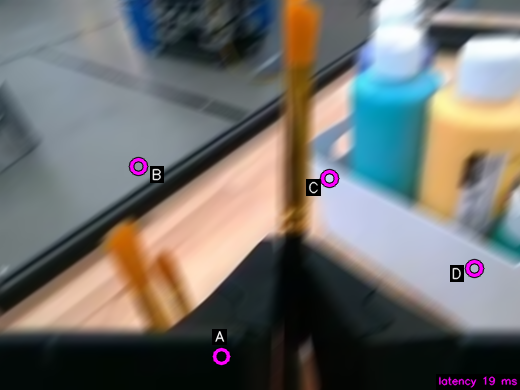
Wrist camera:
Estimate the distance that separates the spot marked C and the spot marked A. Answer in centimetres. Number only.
24.3
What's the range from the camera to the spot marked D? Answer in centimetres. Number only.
20.7
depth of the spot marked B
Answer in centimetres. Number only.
203.4
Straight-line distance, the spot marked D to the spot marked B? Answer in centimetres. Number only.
199.2
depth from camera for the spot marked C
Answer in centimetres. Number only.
27.0
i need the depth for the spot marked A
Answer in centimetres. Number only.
3.5
